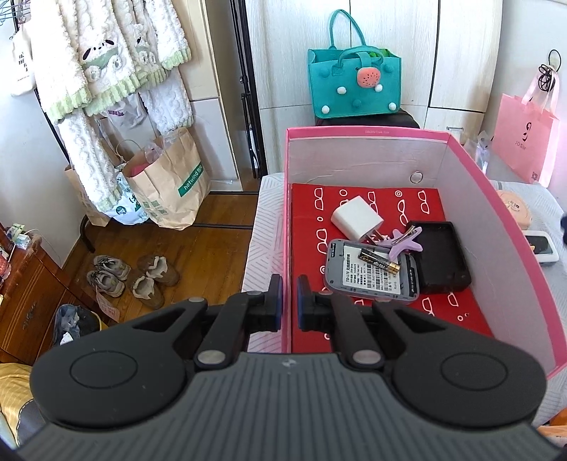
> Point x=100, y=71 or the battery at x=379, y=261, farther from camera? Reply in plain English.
I'd go with point x=100, y=71.
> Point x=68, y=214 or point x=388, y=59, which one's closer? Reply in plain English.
Pretty sure it's point x=388, y=59.
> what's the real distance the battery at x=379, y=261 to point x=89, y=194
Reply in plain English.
Roughly 0.852 m.
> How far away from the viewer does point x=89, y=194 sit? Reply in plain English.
Approximately 0.675 m.
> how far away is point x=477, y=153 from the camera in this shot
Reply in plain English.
About 1.001 m from the camera.
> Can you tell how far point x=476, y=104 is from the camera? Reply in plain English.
It's 0.923 m away.
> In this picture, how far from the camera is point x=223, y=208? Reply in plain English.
Depth: 1.346 m.
